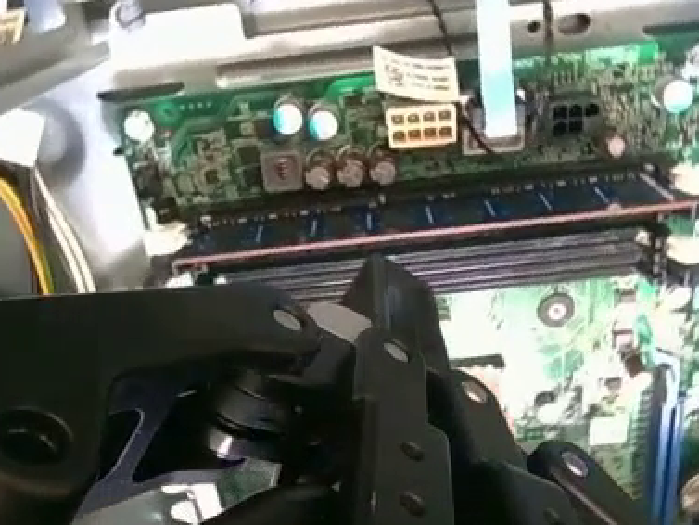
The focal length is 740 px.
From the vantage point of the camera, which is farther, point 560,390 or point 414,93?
point 560,390

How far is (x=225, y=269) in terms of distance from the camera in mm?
221

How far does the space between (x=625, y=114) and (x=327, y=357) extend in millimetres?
139

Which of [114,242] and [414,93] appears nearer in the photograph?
[414,93]

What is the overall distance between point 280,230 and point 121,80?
0.216 ft

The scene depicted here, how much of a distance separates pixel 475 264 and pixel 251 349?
0.134 meters

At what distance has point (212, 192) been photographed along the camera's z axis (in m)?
0.220

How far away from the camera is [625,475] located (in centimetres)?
26.4

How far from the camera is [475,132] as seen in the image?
0.648 feet

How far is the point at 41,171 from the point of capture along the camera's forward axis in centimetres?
22.8

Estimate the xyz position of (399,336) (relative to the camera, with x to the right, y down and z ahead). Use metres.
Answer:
(0.009, 0.013, 0.124)

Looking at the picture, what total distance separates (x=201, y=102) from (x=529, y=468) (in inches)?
5.63

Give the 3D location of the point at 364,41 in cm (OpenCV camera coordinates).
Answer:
(0.4, -6.2, 21.2)

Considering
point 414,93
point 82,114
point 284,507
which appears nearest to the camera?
point 284,507

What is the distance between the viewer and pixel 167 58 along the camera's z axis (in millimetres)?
212

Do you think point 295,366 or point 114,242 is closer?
point 295,366

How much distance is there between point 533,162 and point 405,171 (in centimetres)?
3.8

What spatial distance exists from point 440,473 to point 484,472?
1.1 centimetres

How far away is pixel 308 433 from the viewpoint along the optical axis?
0.108 m

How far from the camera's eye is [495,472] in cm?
9.4

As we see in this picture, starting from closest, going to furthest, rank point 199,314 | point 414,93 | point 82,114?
point 199,314 → point 414,93 → point 82,114

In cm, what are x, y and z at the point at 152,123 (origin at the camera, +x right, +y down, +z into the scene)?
(-5.6, -3.9, 21.2)

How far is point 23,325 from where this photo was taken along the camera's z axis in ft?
0.269
